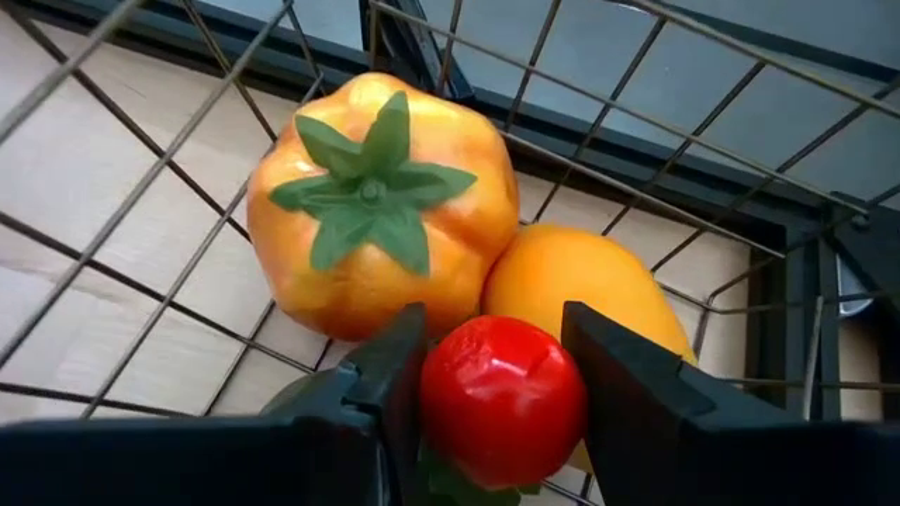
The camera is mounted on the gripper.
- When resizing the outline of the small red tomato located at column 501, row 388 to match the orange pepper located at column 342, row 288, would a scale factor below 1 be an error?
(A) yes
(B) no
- (A)
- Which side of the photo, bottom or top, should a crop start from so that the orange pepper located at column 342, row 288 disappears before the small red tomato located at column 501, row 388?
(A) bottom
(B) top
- (B)
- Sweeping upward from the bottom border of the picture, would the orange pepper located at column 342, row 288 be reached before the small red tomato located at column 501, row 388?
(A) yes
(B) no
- (B)
